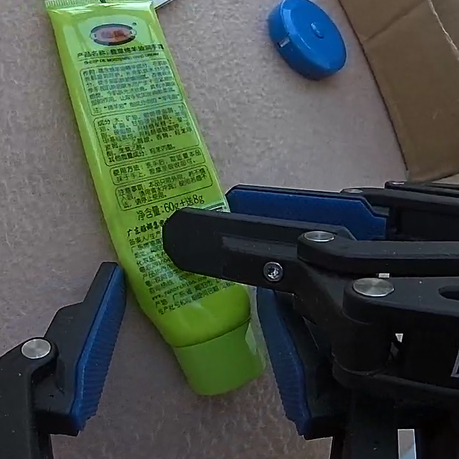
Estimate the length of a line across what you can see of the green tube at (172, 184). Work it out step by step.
Actual size ~ 4.1 cm
Opposite edges: (102, 207), (215, 171)
Apparent size = sqrt((215 - 102)**2 + (207 - 171)**2) = 119 px
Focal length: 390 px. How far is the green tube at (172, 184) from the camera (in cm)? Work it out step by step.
Depth = focal length * actual size / apparent size = 390 * 4.1 / 119 = 13.4 cm
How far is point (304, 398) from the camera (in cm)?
6.4
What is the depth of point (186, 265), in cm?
11.1
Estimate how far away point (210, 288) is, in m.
0.12
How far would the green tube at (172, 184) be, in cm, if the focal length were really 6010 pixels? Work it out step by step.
Depth = focal length * actual size / apparent size = 6010 * 4.1 / 119 = 207.1 cm
